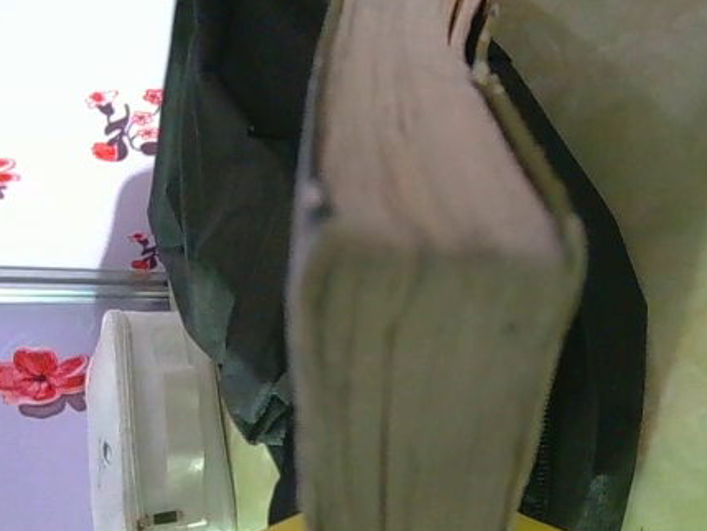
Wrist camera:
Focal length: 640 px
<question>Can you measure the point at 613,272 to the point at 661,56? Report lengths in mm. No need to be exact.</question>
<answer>83 mm.</answer>
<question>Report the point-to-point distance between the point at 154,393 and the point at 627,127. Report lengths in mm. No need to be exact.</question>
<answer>495 mm.</answer>
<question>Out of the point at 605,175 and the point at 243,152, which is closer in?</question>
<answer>The point at 605,175.</answer>
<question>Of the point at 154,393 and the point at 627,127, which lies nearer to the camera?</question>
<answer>The point at 627,127.</answer>
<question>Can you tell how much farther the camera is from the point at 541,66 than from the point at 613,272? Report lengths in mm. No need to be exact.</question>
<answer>64 mm.</answer>
